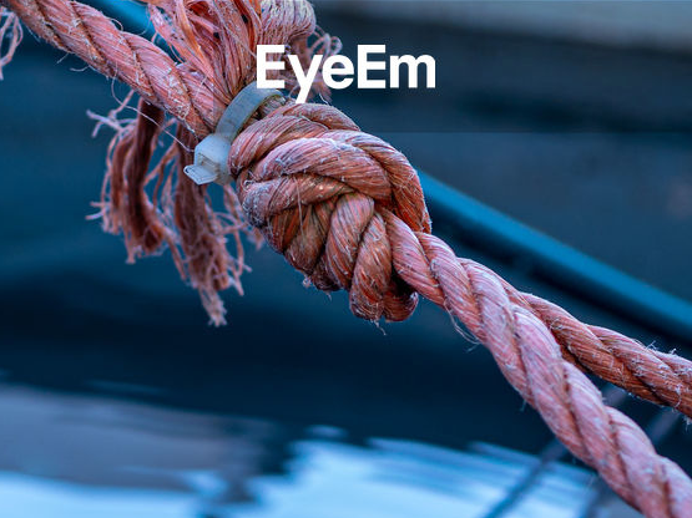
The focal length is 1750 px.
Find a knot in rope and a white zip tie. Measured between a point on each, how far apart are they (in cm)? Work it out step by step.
Knot in rope: pixel (332, 203), depth ≈ 41.4 cm
White zip tie: pixel (225, 135), depth ≈ 43.9 cm
Difference across the image ≈ 3.2 cm
Depth difference = 43.9 - 41.4 = 2.5 cm
Straight-line distance = √(difference across the image² + depth difference²) = √(3.2² + 2.5²) = 4.1 cm
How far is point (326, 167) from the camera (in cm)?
41.1
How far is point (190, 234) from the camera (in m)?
0.488
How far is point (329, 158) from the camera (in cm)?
41.1
